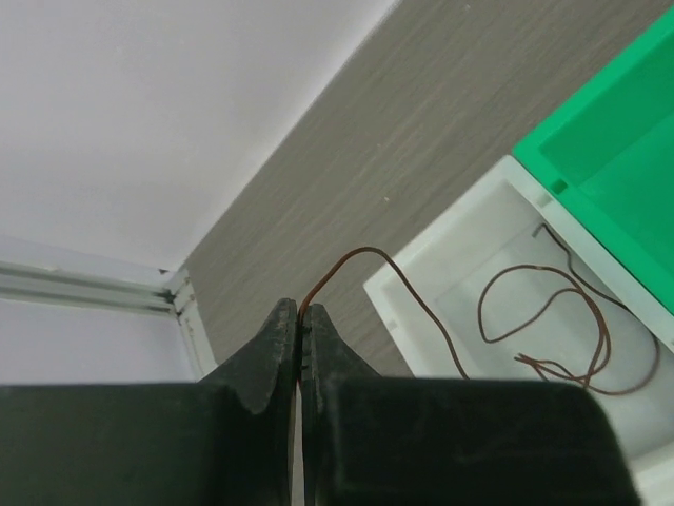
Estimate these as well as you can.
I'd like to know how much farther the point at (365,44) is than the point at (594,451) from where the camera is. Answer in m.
0.425
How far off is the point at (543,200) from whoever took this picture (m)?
0.244
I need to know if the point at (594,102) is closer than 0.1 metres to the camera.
nope
